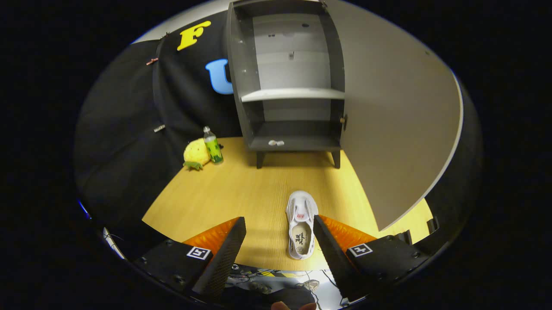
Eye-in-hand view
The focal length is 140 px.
the spot at (207, 226) distance from viewpoint	13.1 inches
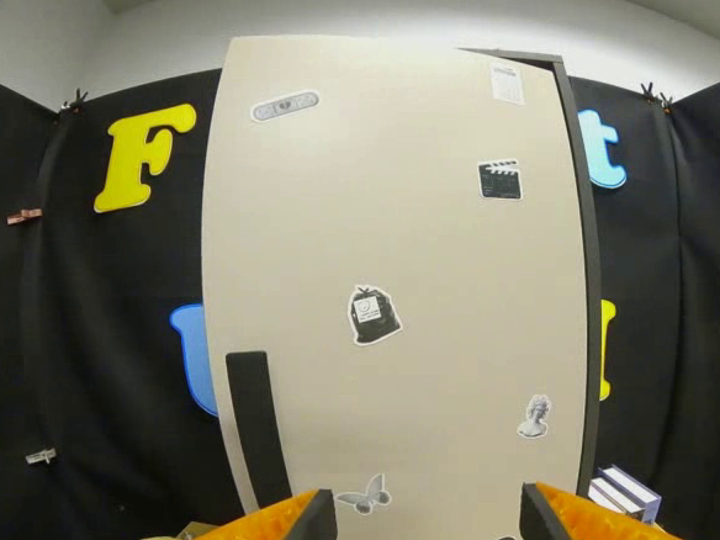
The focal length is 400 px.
the spot at (651, 400) distance from viewpoint	38.7 inches
